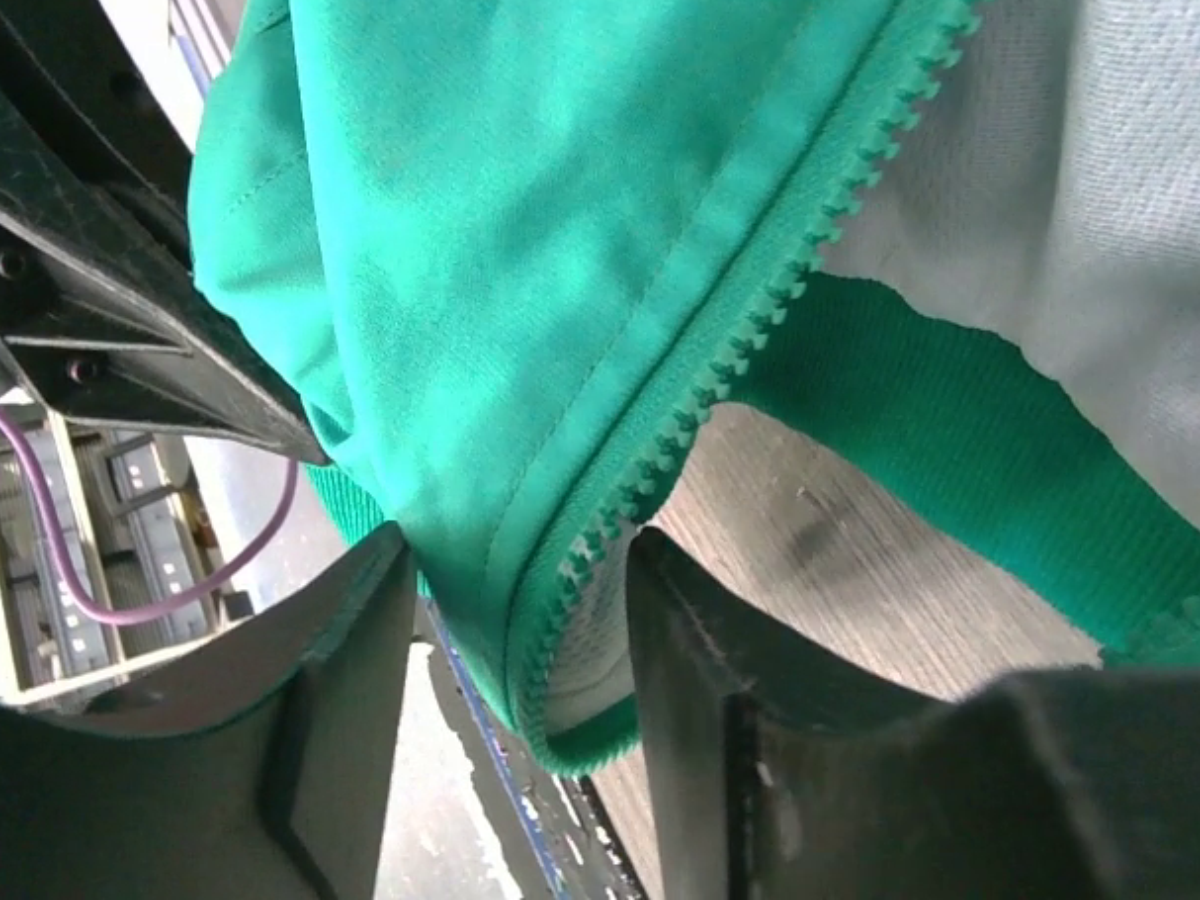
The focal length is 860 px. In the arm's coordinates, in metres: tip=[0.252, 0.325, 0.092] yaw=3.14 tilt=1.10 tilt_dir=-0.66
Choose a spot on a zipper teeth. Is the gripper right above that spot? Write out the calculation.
Zipper teeth: at (657, 465)
Where the gripper would land: (830, 456)
Offset right in the image ≈ 0.044 m, after correcting for the viewing angle (in raw pixels, the point is left of the landing spot)
Offset up in the image ≈ 0.028 m
Image right, in the arm's axes = (cos(yaw), sin(yaw)) = (cos(3.14), sin(3.14)) = (-1.000, 0.002)
Image up, in the arm's axes = (-sin(yaw), cos(yaw)) = (-0.002, -1.000)
Move = offset right × image right + offset up × image up = 0.044 × (-1.000, 0.002) + 0.028 × (-0.002, -1.000) = (-0.044, -0.028) m
Goal = tip + move = (0.252, 0.325) + (-0.044, -0.028) = (0.208, 0.297) m
Length of the move = √((-0.044)² + (-0.028)²) = 0.052 m
Lined up (within 0.02 m)? 0.052 ≥ 0.02, so no
